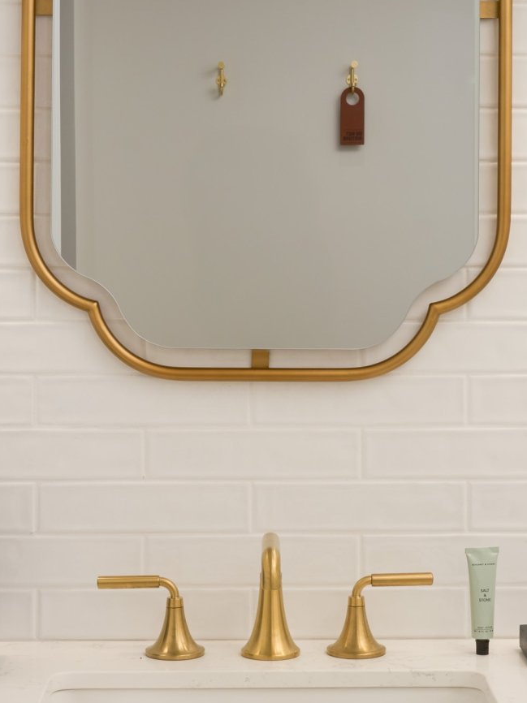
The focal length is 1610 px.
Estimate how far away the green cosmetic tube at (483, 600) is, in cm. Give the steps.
Endpoints: (481, 547), (481, 655)
Real span ≈ 13.2 cm
Span in pixels = 655 − 547 = 108 px
Distance = focal length × real span / span in pixels = 1610 × 13.2 / 108 = 196.8 cm
